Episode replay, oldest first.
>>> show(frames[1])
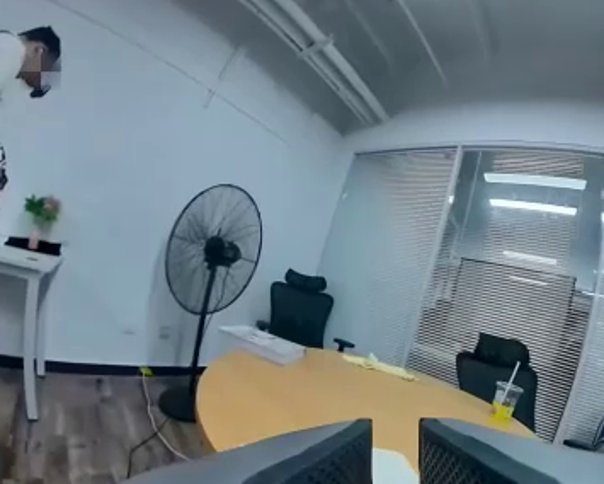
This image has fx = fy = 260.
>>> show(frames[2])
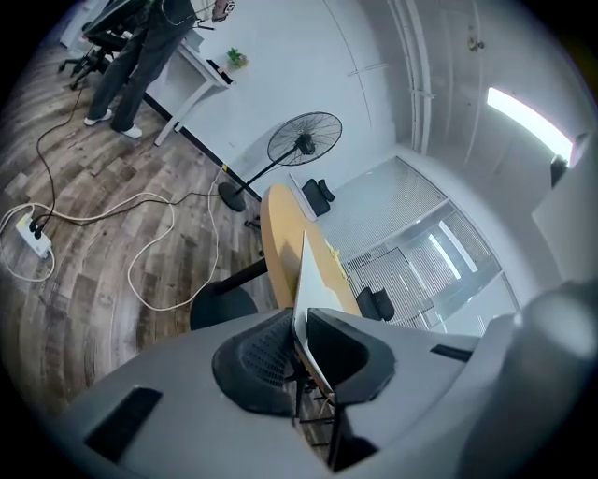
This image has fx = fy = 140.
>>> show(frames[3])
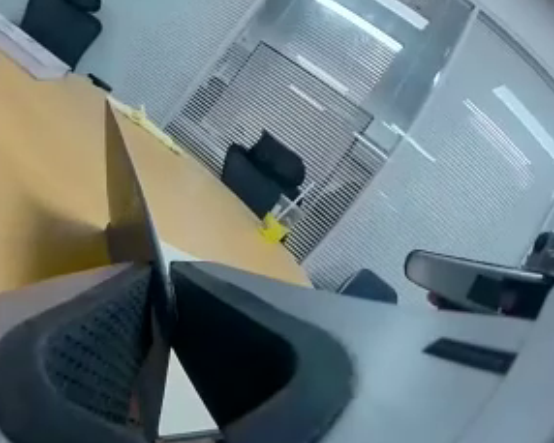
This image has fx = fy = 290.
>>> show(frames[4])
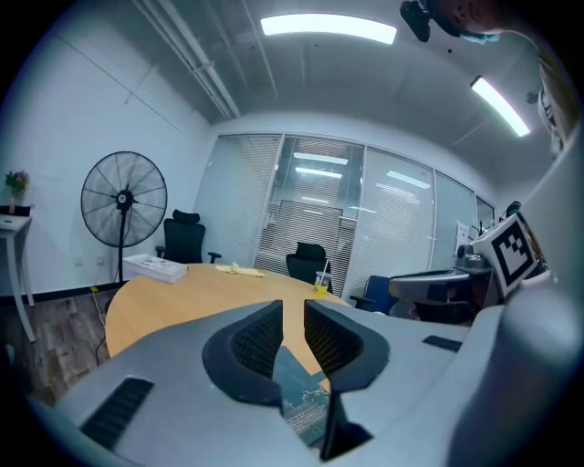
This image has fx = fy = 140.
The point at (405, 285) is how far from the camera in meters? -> 0.13
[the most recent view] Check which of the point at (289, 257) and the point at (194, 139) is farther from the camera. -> point at (194, 139)
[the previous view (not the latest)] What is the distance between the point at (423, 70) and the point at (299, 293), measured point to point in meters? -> 1.81
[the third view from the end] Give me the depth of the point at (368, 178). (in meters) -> 1.93
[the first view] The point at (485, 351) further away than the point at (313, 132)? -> no
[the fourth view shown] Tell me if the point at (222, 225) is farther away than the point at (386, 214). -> yes
